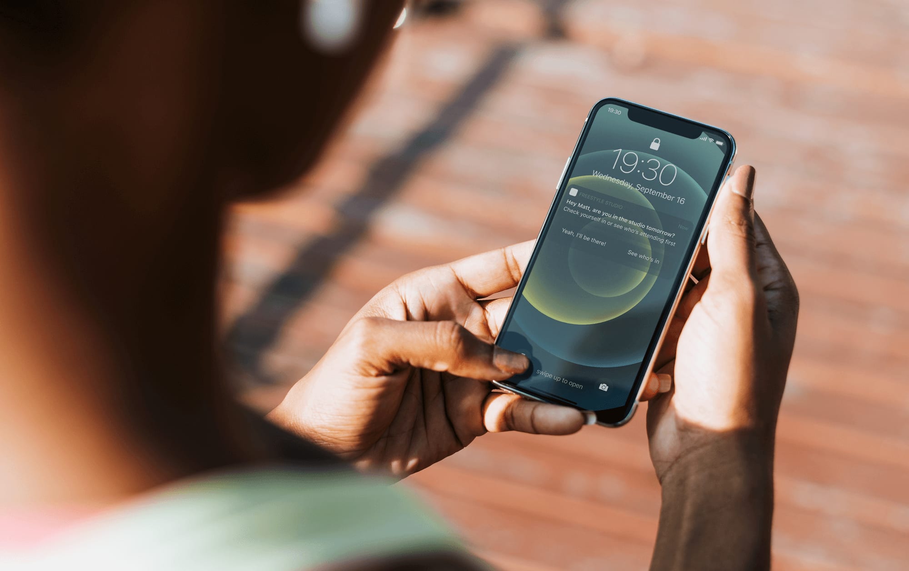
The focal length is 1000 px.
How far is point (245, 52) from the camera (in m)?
0.248
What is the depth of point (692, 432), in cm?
42.4
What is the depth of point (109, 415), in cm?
25.1
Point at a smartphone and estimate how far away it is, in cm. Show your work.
Position in the image: (612, 258)
Edge pixels: (558, 403), (670, 113)
Size in the image = sqrt((670 - 558)^2 + (403 - 113)^2) = 311 px
Physical size: about 14.1 cm
Distance from the camera = focal length * physical size / size in the image = 1000 * 14.1 / 311 = 45.3 cm
